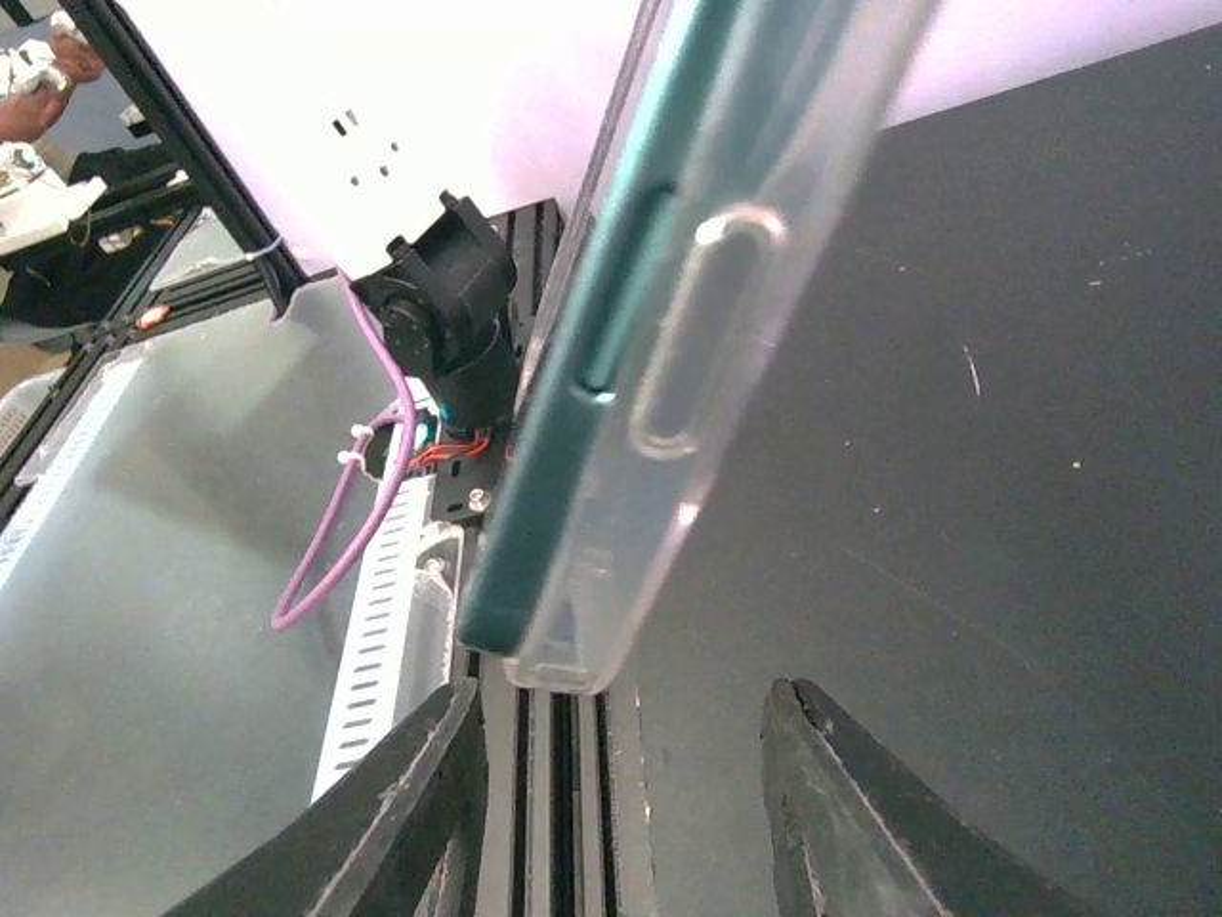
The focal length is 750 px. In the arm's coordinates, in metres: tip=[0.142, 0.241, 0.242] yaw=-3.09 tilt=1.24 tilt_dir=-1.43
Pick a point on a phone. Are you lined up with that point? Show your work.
Phone: at (766, 96)
Going straight down, the gripper lands at: (625, 721)
Offset right in the image ≈ 0.027 m
Offset up in the image ≈ 0.003 m
Image right, in the arm's axes = (cos(yaw), sin(yaw)) = (cos(-3.09), sin(-3.09)) = (-0.999, -0.052)
Image up, in the arm's axes = (-sin(yaw), cos(yaw)) = (0.052, -0.999)
Move = offset right × image right + offset up × image up = 0.027 × (-0.999, -0.052) + 0.003 × (0.052, -0.999) = (-0.027, -0.004) m
Goal = tip + move = (0.142, 0.241) + (-0.027, -0.004) = (0.115, 0.237) m
Distance to move = √((-0.027)² + (-0.004)²) = 0.027 m
Lined up (within 0.02 m)? 0.027 ≥ 0.02, so no
